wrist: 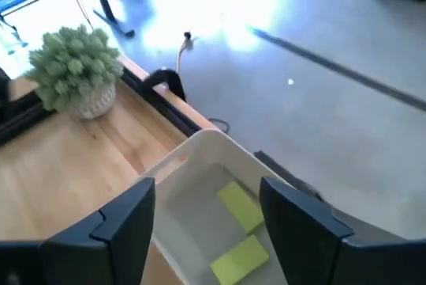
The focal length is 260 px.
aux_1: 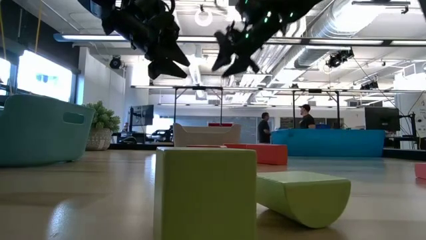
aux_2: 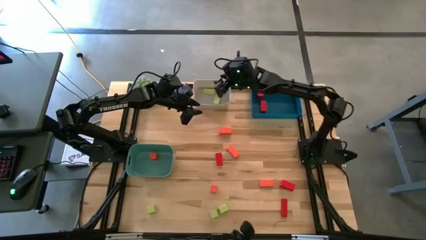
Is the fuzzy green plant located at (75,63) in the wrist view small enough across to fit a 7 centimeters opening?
Nope

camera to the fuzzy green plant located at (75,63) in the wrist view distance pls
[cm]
Approximately 36.9 centimeters

